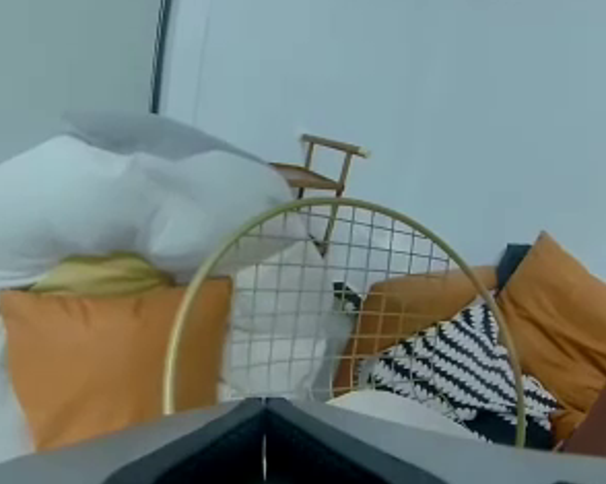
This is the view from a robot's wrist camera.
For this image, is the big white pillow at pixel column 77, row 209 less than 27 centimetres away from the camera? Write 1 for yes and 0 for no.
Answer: 0
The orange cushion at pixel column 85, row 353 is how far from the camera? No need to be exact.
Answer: 35 centimetres
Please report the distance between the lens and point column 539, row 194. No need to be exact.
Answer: 107 centimetres
